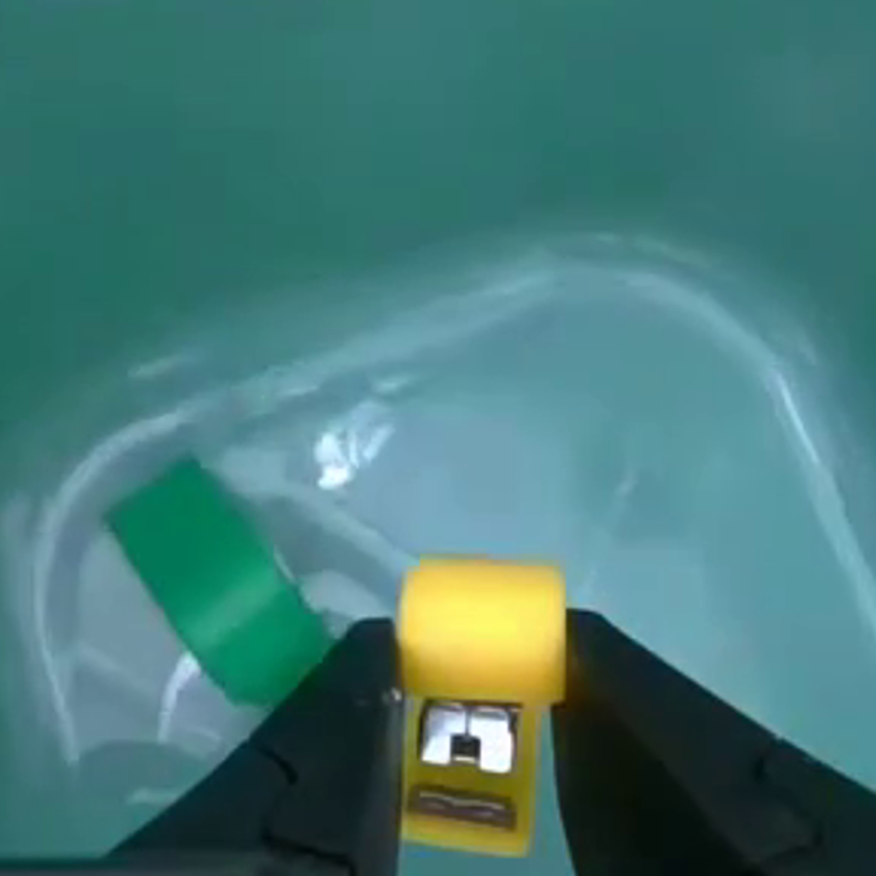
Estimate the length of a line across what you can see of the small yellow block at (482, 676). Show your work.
Real size: about 3.0 cm
Edge pixels: (482, 561), (482, 850)
Size in the image = 850 - 561 = 289 px
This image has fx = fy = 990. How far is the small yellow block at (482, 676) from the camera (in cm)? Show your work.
Distance = focal length * real size / size in the image = 990 * 3.0 / 289 = 10.3 cm
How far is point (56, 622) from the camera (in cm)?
16.4
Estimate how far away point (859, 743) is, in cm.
16.1
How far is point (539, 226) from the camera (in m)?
0.176
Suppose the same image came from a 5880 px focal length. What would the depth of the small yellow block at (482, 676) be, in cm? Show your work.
Distance = focal length * real size / size in the image = 5880 * 3.0 / 289 = 61.0 cm
